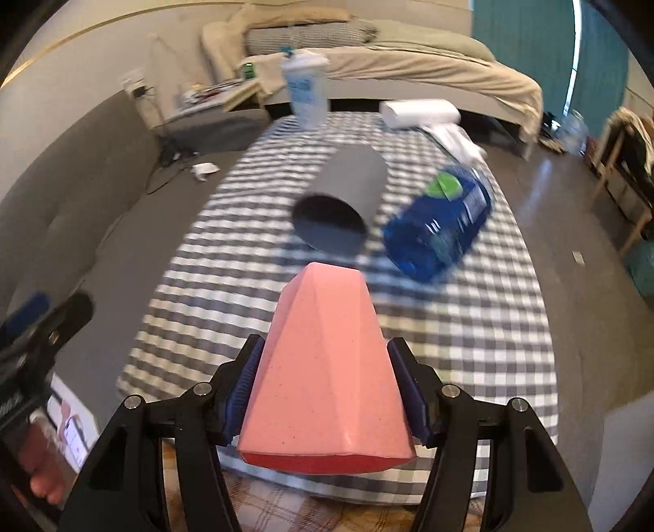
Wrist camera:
1. How far does the point at [312, 247] lie from the point of view of this shot (centimeters)? Return JSON.
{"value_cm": 23.2}
2. How far is the faceted pink cup near [327, 368] to the point at [312, 247] (centimeters)? Return JSON.
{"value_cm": 16.4}
3. depth of the faceted pink cup near [327, 368]
Answer in centimeters. Return JSON.
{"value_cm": 7.9}
